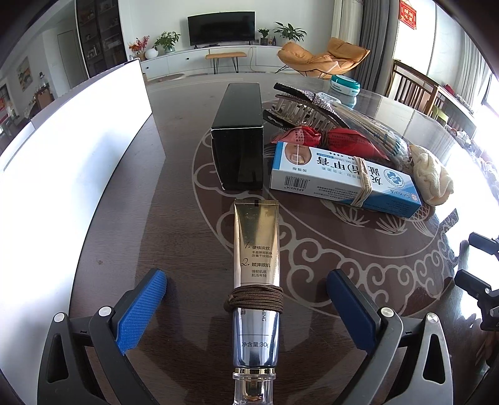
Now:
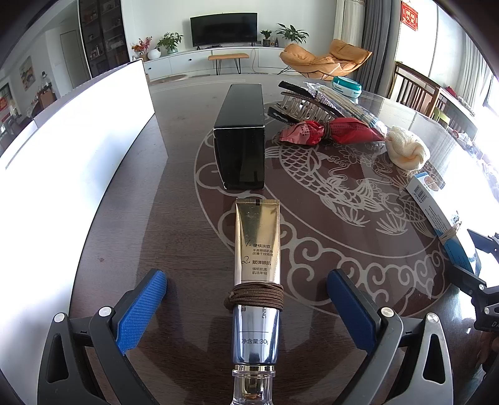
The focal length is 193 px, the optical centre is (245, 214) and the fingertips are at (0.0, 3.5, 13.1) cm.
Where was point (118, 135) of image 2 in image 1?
[115, 135]
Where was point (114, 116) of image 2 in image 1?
[109, 117]
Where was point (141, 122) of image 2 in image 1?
[138, 122]
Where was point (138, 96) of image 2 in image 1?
[134, 96]
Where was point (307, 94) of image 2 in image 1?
[304, 97]
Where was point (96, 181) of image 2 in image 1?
[93, 183]
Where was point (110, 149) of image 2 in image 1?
[107, 150]
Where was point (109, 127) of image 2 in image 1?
[105, 127]
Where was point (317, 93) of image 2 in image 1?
[315, 96]
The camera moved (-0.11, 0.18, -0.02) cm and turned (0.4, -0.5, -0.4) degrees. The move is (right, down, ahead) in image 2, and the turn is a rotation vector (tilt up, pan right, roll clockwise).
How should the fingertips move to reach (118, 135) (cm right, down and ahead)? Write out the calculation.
Match in image 1: (115, 135)
Lens distortion: too large to triangulate
Depth ~ 16.6 cm
Right of the camera ~ -14.0 cm
Down from the camera ~ -8.8 cm
From the fingertips = (right, down, depth) - fingertips = (-14.0, -8.8, 16.6) - (0.0, 3.5, 13.1) = (-14.0, -12.3, 3.5) cm
Between the fingers? no
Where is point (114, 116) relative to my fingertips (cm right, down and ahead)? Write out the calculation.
Match in image 1: (109, 117)
Lens distortion: too large to triangulate
Depth ~ 14.8 cm
Right of the camera ~ -13.7 cm
Down from the camera ~ -10.3 cm
From the fingertips = (right, down, depth) - fingertips = (-13.7, -10.3, 14.8) - (0.0, 3.5, 13.1) = (-13.7, -13.8, 1.7) cm
Between the fingers? no
